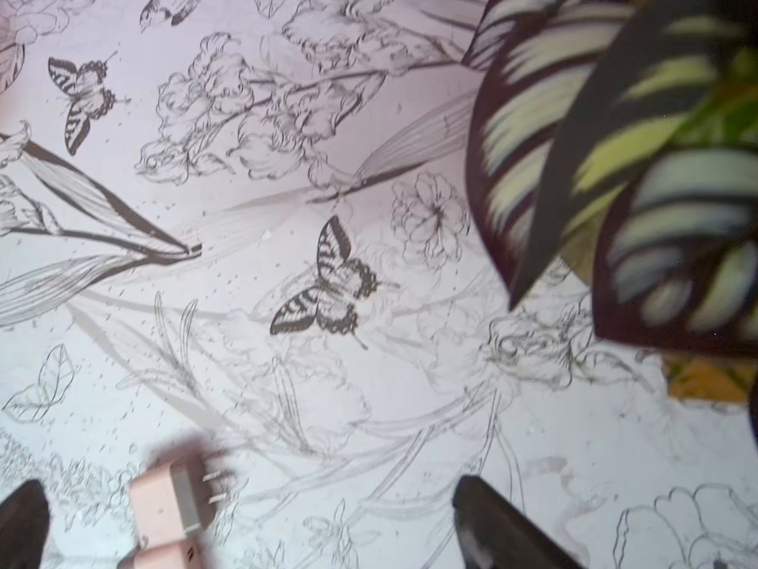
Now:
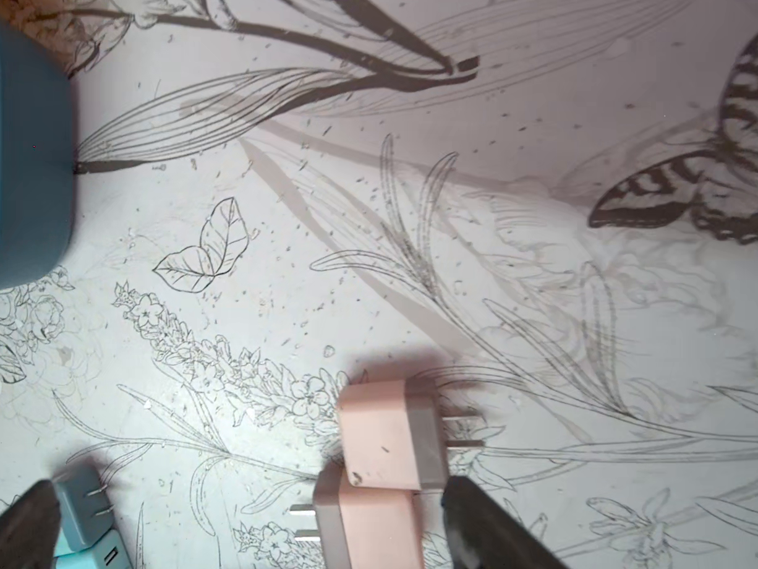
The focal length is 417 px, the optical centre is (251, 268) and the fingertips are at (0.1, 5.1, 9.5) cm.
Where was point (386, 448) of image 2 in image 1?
[161, 510]
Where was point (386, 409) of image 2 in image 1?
[159, 479]
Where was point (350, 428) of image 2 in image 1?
[138, 501]
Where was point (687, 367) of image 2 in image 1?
[335, 413]
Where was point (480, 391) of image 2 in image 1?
[230, 457]
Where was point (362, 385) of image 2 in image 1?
[153, 468]
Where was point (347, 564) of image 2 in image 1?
out of view
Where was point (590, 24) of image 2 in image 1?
[252, 224]
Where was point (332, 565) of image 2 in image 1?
out of view
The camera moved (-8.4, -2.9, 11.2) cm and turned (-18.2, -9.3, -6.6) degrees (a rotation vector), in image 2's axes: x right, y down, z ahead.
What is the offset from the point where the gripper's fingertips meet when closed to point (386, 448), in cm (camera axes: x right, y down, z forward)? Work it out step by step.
In image 1: (161, 510)
Lens distortion: small
Without the rotation = (161, 510) rotated by (18.2, 9.3, 6.6) degrees = (220, 346)
Parallax in x = 220 − 386 = -166 px
Pixels from centre = 220 − 251 = -31 px
Depth = (focal length × move right − pixels from centre × move ahead) / parallax = (417 × (-8.4) − (-31) × 11.2) / (-166) = (-3502.8 − (-347.2)) / (-166) = -3155.6 / (-166) = 19.0 cm
Right of the camera ≈ 6.1 cm
Down from the camera ≈ 7.7 cm
From the fingertips = (right, down, depth) − fingertips = (6.1, 7.7, 19.0) − (0.1, 5.1, 9.5) = (6.0, 2.6, 9.5) cm
If I closed now, would that point be between the fingertips? no
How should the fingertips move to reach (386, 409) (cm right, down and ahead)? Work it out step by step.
In image 1: (159, 479)
Lens distortion: small
Without the rotation = (159, 479) rotated by (18.2, 9.3, 6.6) degrees = (220, 322)
Parallax in x = 220 − 386 = -166 px
Pixels from centre = 220 − 251 = -31 px
Depth = (focal length × move right − pixels from centre × move ahead) / parallax = (417 × (-8.4) − (-31) × 11.2) / (-166) = (-3502.8 − (-347.2)) / (-166) = -3155.6 / (-166) = 19.0 cm
Right of the camera ≈ 6.1 cm
Down from the camera ≈ 6.0 cm
From the fingertips = (right, down, depth) − fingertips = (6.1, 6.0, 19.0) − (0.1, 5.1, 9.5) = (6.0, 0.9, 9.5) cm
If I closed now, would that point be between the fingertips? no
